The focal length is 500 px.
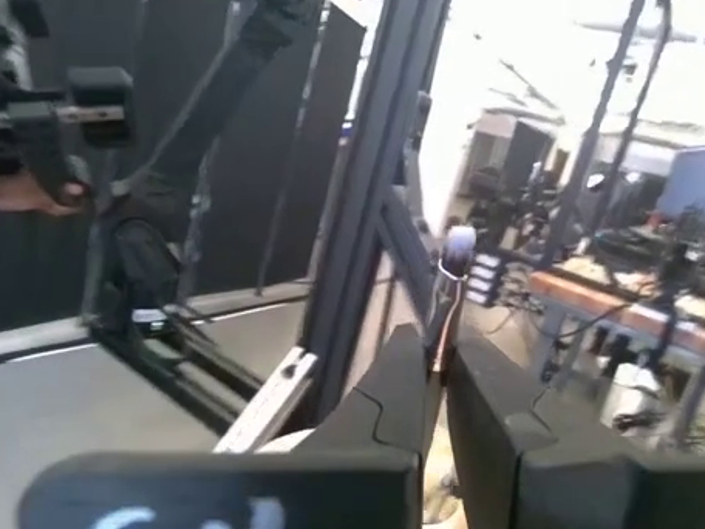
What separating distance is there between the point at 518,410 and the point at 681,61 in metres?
3.480

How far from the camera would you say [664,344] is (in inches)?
46.03

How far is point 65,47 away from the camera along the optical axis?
1702 mm

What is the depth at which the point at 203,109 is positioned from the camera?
476 mm

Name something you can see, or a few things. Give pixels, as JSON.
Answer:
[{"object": "brush", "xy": [447, 307]}]

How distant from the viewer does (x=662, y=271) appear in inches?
56.03

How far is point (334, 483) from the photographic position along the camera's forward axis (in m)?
0.033

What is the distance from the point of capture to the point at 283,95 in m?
2.570

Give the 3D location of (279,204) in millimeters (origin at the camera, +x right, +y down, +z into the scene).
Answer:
(-416, -341, 2902)

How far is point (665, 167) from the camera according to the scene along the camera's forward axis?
2.269 meters

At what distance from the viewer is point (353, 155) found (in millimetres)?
296

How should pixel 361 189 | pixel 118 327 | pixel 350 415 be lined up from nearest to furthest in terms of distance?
1. pixel 350 415
2. pixel 361 189
3. pixel 118 327

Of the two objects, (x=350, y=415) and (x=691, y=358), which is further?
(x=691, y=358)

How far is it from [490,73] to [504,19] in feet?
1.143

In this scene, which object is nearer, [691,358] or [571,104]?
[691,358]

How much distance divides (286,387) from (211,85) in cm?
30.4

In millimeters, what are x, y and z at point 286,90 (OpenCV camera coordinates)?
(-330, -883, 2569)

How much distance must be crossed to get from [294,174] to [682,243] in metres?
2.020
